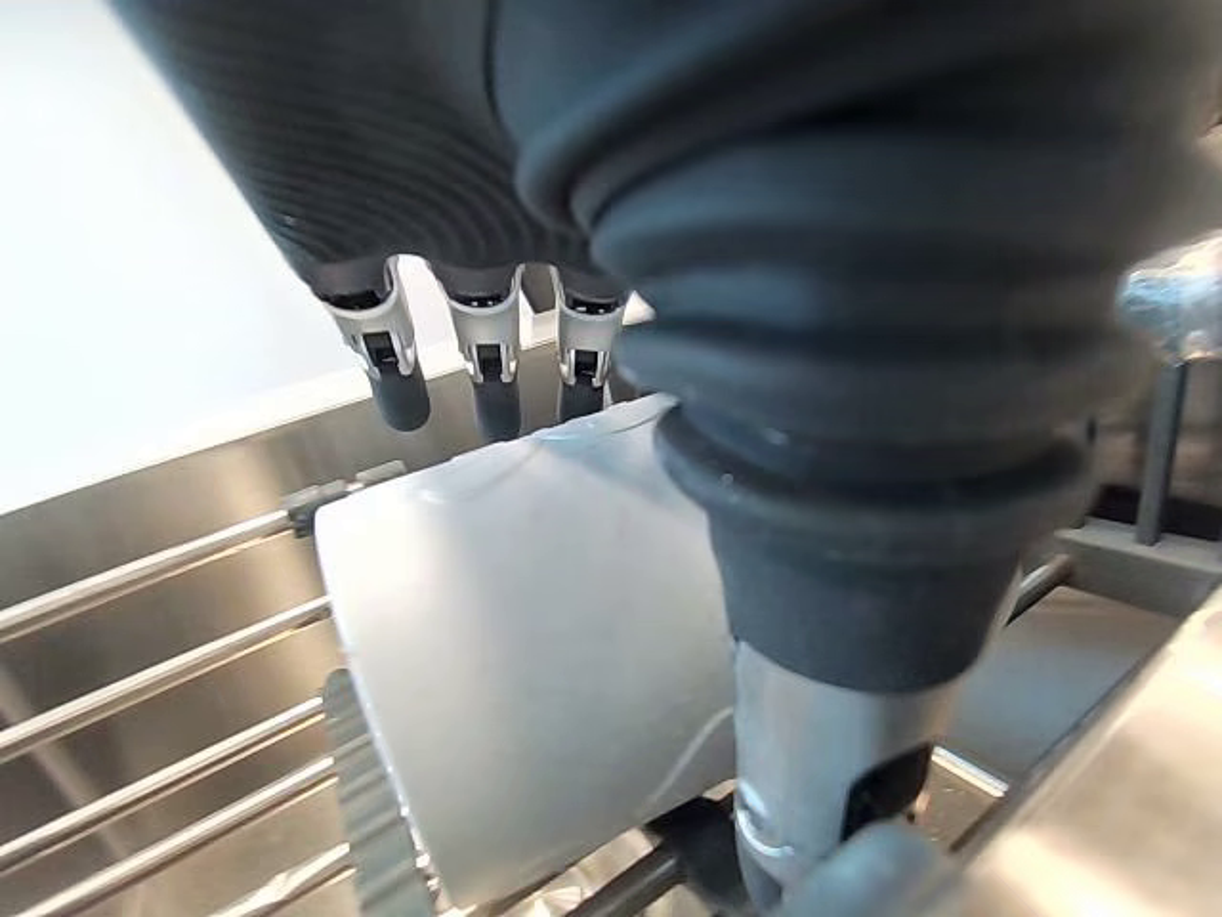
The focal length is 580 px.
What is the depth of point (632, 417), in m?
0.09
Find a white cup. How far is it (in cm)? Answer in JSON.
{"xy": [526, 658], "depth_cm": 8.3}
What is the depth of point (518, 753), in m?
0.08
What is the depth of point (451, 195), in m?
0.07
